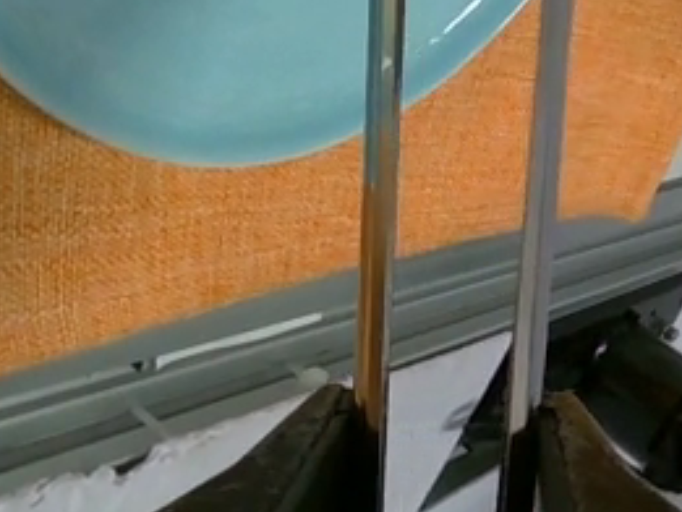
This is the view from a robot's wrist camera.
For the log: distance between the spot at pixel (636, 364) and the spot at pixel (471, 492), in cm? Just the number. 11.8
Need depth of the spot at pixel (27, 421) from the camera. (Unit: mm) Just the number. 279
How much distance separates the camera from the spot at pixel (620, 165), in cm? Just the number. 40.8
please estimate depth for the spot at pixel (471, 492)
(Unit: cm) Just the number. 56.7
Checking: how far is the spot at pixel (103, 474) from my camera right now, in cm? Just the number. 30.6
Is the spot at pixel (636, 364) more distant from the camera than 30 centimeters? Yes.
